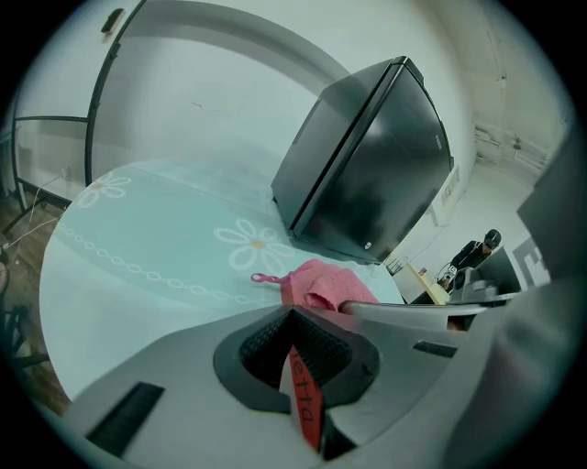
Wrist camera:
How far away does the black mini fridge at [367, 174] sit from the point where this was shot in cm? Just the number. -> 22.9
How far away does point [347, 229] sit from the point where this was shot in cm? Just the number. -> 30.0
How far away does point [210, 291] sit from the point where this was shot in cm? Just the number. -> 14.0
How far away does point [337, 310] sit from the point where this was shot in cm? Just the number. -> 9.7
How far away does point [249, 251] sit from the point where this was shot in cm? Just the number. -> 22.7
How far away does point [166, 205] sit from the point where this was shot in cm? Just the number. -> 20.0
